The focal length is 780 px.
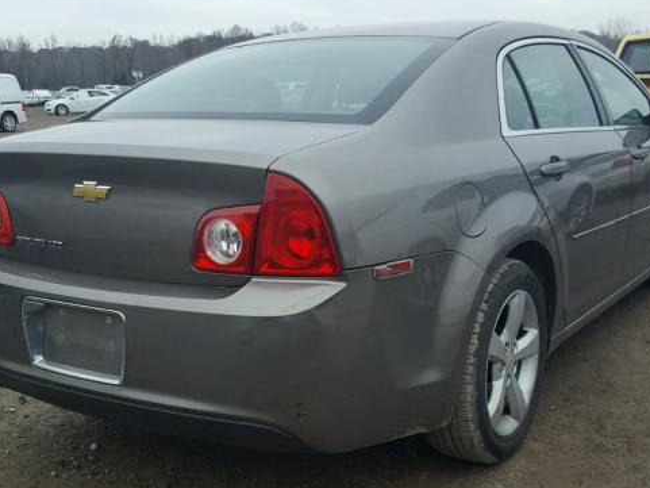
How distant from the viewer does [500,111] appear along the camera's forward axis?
289 cm

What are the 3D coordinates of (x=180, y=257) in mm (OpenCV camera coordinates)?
(-401, 38, 2187)

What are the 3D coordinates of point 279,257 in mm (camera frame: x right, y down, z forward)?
(-122, 36, 2093)

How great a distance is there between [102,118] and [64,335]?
98 centimetres

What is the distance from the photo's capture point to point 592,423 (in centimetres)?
313

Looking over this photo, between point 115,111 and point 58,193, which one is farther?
point 115,111

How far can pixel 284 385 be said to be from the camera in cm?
208

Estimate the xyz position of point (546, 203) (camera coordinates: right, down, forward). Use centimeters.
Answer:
(83, -15, 293)

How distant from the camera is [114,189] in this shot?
228cm

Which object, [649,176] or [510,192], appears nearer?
[510,192]

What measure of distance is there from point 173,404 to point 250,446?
25cm

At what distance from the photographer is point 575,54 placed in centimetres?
377

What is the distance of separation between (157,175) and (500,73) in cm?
145

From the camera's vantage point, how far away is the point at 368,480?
8.96 ft

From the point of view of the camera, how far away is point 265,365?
2.06m

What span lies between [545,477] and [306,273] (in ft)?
4.18

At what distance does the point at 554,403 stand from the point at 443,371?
3.92 ft

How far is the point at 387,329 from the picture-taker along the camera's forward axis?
219 centimetres

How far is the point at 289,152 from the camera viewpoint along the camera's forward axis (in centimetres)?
216

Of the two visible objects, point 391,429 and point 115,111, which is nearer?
point 391,429

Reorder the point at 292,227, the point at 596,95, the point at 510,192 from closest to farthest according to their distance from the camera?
the point at 292,227 → the point at 510,192 → the point at 596,95

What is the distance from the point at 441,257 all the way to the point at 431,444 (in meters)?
0.74

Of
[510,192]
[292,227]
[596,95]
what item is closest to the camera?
[292,227]
